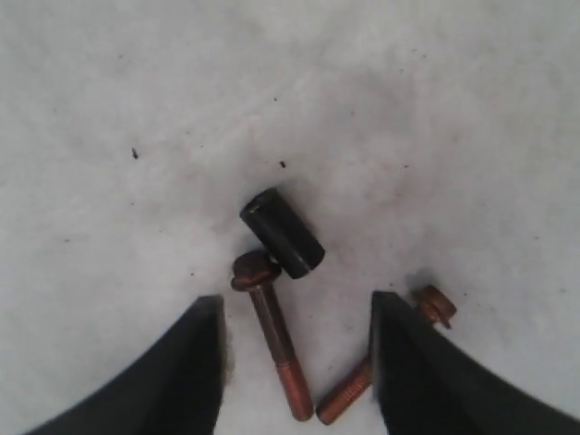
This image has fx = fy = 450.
Give the depth of point (x=547, y=410) relative to the camera.
Depth: 6.7 centimeters.
When you look at this photo, can you tell me which of the two, point (x=315, y=356) or point (x=125, y=122), is positioned farther away from the camera that took it?
That would be point (x=315, y=356).
Compute the depth of the loose sleeve seen at (x=283, y=233) in camera coordinates.
Somewhere near 17.4 centimeters.
Can you tell how far the brown bolt seen at (x=274, y=333) is from the camera?
Somewhere near 18.7 centimeters.
please estimate depth for point (x=139, y=224)
Roughly 17.7 centimeters from the viewpoint.
Distance from camera: which is greater, point (x=21, y=121) or point (x=453, y=155)?
Point (x=453, y=155) is more distant.
At what distance from the camera does point (x=311, y=85) appear?
Around 18.0 centimeters.
What is the Euclidean distance between the loose sleeve seen at (x=283, y=233) and the brown bolt seen at (x=274, y=333)?
Around 4.3 centimeters, point to point.
